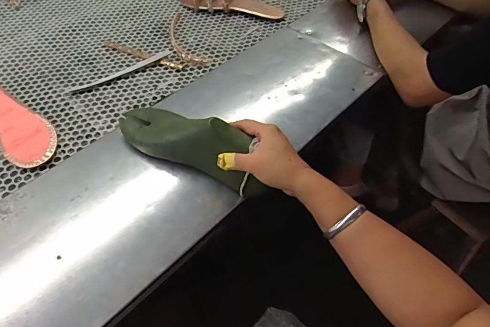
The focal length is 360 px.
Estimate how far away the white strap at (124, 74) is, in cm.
73.2
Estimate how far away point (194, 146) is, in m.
0.504
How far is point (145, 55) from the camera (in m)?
0.775
